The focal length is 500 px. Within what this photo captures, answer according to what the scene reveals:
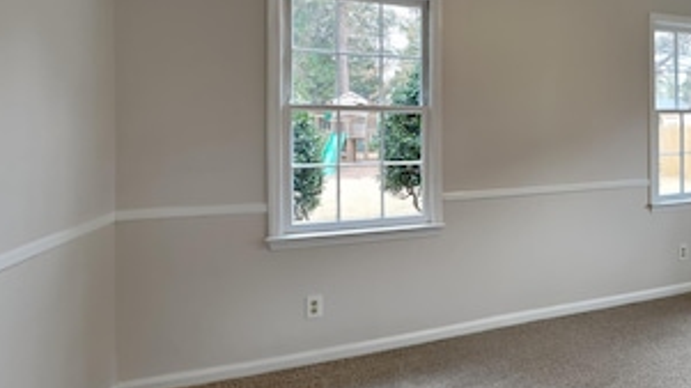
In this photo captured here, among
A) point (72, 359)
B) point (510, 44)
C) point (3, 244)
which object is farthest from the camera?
point (510, 44)

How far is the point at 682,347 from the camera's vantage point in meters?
2.55

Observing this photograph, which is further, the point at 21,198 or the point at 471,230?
the point at 471,230

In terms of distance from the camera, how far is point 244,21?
2772 mm

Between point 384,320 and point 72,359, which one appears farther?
point 384,320

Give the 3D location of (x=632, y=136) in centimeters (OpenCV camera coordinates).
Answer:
(209, -41, 317)

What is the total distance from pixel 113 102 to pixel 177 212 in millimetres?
602

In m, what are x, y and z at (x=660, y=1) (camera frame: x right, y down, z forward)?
(2.33, -1.43, 3.10)

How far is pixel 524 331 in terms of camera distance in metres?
3.06

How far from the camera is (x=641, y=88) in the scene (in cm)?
314

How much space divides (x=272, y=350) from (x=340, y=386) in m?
0.46

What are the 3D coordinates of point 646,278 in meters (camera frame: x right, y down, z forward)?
(2.24, 0.65, 3.30)

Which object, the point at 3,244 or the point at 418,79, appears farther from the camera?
the point at 418,79

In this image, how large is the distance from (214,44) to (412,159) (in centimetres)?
122

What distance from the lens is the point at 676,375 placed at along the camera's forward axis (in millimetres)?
2300

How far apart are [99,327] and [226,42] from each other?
1455mm

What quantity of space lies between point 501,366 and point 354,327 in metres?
0.87

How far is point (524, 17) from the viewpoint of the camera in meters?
2.97

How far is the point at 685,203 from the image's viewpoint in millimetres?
3267

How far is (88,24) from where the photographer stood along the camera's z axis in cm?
249

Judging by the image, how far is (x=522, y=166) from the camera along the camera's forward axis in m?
3.09

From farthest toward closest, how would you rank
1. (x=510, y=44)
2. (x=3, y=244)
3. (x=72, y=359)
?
(x=510, y=44), (x=72, y=359), (x=3, y=244)

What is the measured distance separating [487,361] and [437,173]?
111 centimetres
